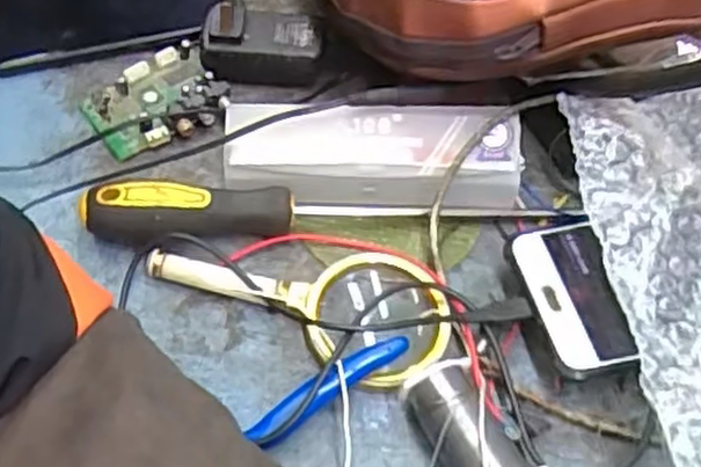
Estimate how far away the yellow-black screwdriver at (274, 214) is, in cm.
41.6
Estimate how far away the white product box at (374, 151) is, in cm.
43.1
